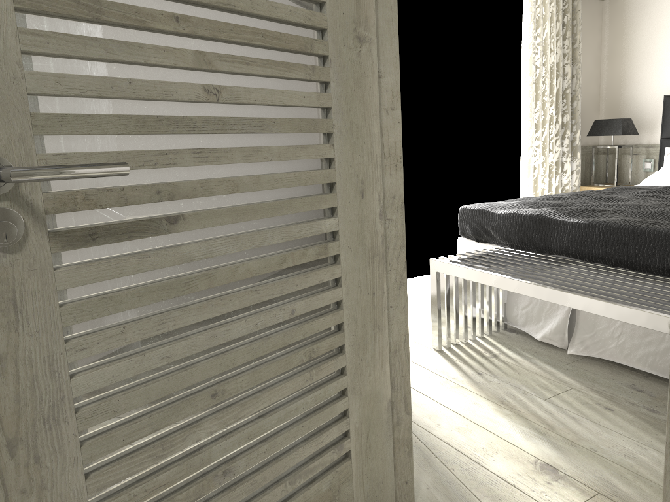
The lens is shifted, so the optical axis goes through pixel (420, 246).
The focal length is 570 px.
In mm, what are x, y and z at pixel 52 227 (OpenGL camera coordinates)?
(-634, 33, -983)

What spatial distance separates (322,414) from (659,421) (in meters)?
1.67

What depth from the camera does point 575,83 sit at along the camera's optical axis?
19.4ft

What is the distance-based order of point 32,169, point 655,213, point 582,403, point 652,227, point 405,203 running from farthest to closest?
point 405,203 → point 655,213 → point 652,227 → point 582,403 → point 32,169

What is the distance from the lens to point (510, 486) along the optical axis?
6.87ft

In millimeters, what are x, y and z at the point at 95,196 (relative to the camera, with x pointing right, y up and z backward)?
(-579, 90, -1019)

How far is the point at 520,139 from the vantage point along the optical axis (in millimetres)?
5895

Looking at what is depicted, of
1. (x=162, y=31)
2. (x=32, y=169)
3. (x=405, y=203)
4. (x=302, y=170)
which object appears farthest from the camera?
(x=405, y=203)

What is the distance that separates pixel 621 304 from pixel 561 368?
879mm

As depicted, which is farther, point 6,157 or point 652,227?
point 652,227

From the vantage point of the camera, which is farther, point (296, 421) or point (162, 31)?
point (296, 421)

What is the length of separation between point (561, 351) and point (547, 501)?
1.46m

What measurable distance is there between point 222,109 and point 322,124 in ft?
0.97

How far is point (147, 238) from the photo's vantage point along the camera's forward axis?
1.13 m

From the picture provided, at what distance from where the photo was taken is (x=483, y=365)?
10.6 feet

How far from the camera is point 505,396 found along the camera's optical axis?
2824 mm

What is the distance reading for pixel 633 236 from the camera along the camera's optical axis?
301cm

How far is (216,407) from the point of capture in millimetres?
1299

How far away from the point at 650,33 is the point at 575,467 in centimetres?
503

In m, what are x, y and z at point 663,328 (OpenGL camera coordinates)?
(0.95, -0.32, -2.23)

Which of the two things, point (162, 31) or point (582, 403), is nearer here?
point (162, 31)

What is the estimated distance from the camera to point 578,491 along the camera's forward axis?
81.0 inches

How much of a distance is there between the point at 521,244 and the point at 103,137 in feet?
9.50
